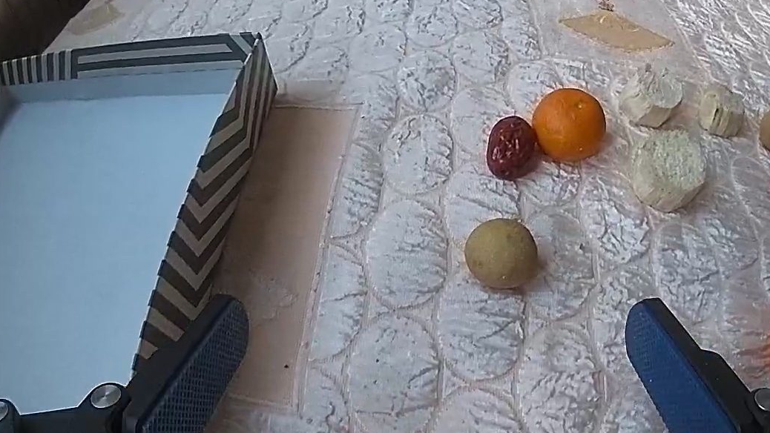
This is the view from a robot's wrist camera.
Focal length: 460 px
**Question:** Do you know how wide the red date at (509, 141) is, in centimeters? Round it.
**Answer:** Just about 2 centimeters.

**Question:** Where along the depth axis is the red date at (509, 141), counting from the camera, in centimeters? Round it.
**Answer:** Close to 18 centimeters.

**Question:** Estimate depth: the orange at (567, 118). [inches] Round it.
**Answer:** Estimated at 7 inches.

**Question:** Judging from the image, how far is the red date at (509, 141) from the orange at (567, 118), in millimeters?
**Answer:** ~26 millimeters

